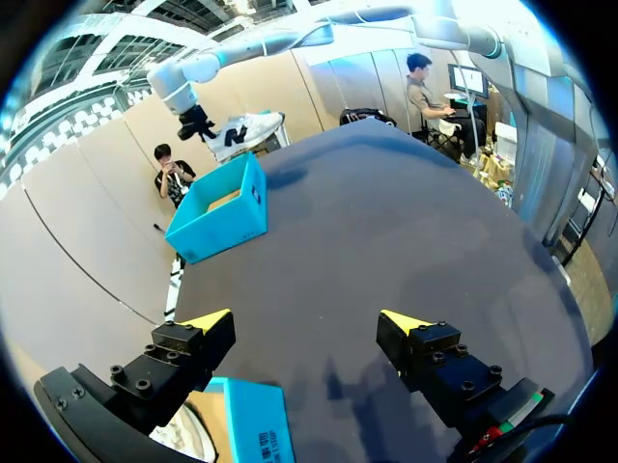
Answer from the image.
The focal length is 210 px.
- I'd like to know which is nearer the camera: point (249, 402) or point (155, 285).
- point (249, 402)
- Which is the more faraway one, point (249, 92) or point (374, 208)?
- point (249, 92)
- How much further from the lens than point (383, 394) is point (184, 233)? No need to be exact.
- ~29 cm
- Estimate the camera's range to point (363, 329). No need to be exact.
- ~31 cm
